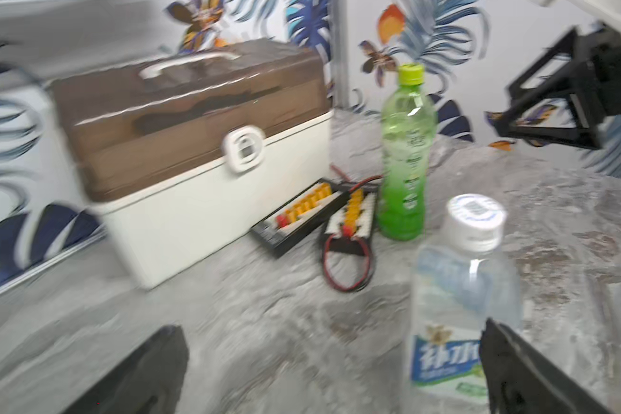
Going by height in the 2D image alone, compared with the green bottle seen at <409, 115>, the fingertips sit lower.
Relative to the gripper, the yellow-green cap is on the right.
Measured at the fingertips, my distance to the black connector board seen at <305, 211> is 37 centimeters.
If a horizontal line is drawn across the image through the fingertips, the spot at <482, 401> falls below it.
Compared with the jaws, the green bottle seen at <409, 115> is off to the right.
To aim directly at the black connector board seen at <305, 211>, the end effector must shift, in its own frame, down.
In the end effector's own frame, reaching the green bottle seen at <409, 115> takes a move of 8 centimeters to the right, 3 centimeters down and 28 centimeters forward.
